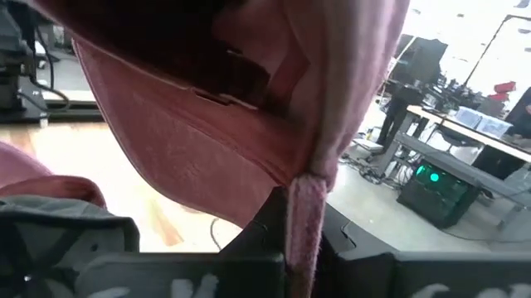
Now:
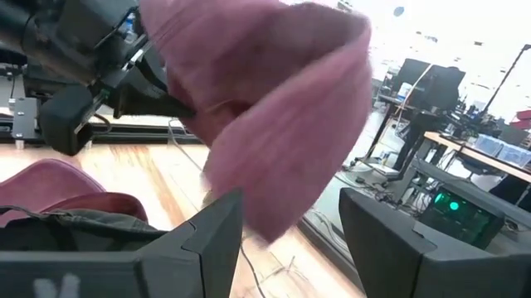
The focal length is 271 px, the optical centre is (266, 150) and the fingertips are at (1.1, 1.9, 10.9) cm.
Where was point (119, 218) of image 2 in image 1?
[67, 204]
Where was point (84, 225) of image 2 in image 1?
[18, 214]
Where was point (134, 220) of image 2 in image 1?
[86, 206]
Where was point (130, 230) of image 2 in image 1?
[78, 218]
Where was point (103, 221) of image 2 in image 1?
[47, 208]
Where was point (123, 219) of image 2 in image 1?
[72, 205]
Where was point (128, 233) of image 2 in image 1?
[76, 221]
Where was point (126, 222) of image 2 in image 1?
[76, 208]
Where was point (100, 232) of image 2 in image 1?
[42, 221]
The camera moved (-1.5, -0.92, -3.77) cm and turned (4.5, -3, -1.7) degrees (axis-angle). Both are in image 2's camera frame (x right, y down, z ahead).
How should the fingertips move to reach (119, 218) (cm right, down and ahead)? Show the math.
Same point in image 1: (67, 204)
Lens distortion: small
Corrected for the turn = (67, 204) rotated by (-4.5, 3, 1.7) degrees = (83, 218)
Disparity in x = 83 - 119 = -36 px
Pixels from centre = 83 - 266 = -183 px
Depth = (focal length * move right - pixels from centre * move ahead) / disparity = (271 * (-1.5) - (-183) * (-3.77)) / (-36) = (-406.5 - 689.91) / (-36) = -1096.41 / (-36) = 30.5 cm
Right of the camera ~ -16.7 cm
Down from the camera ~ 7.8 cm
Offset = (right, down, depth) - fingertips = (-16.7, 7.8, 30.5) - (1.1, 1.9, 10.9) = (-17.8, 5.9, 19.6) cm
Would closing now pinch that exact spot? no
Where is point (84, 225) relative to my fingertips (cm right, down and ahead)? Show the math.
Same point in image 1: (18, 214)
Lens distortion: small
Corrected for the turn = (18, 214) rotated by (-4.5, 3, 1.7) degrees = (36, 226)
Disparity in x = 36 - 84 = -48 px
Pixels from centre = 36 - 266 = -230 px
Depth = (focal length * move right - pixels from centre * move ahead) / disparity = (271 * (-1.5) - (-230) * (-3.77)) / (-48) = (-406.5 - 867.1) / (-48) = -1273.6 / (-48) = 26.5 cm
Right of the camera ~ -18.1 cm
Down from the camera ~ 7.5 cm
Offset = (right, down, depth) - fingertips = (-18.1, 7.5, 26.5) - (1.1, 1.9, 10.9) = (-19.2, 5.6, 15.6) cm
Would closing now pinch that exact spot? no
